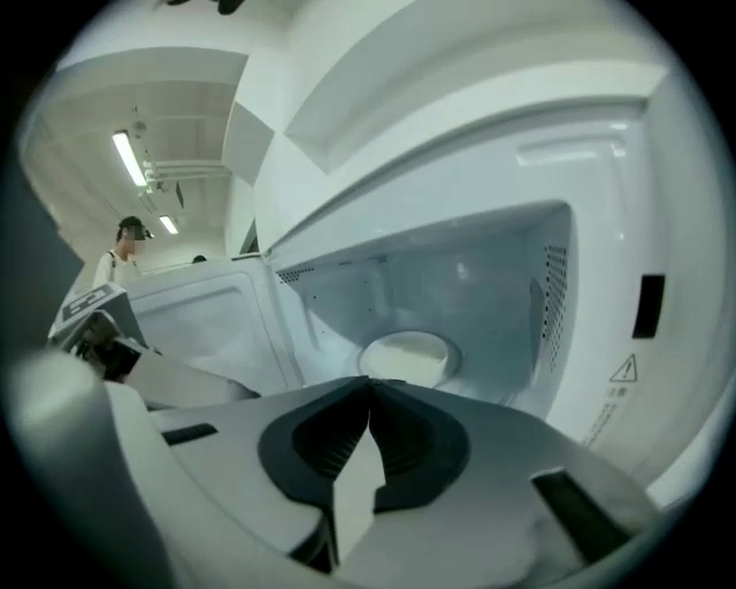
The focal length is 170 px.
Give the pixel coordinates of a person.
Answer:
(121, 249)

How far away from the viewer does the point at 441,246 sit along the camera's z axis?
311 millimetres

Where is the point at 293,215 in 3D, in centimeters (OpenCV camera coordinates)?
(-22.5, -21.9, 47.5)

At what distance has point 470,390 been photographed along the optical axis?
17.7cm

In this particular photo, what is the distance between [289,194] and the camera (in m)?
0.463

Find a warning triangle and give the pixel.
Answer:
(623, 369)

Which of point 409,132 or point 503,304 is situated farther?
point 409,132

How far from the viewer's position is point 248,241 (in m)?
1.341

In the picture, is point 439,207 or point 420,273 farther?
point 420,273

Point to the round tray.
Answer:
[407, 359]

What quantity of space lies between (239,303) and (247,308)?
0.044 ft

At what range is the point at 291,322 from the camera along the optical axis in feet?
0.795

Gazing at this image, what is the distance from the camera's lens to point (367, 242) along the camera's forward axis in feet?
0.319

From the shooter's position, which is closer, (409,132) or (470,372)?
(470,372)

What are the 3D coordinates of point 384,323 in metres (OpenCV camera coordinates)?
(0.036, 0.081, 0.398)

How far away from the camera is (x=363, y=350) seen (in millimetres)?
313

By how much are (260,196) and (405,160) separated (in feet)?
2.537

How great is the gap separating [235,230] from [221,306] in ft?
7.206

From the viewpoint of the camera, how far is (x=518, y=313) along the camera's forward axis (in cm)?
23.1

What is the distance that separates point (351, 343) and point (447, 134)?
329 millimetres
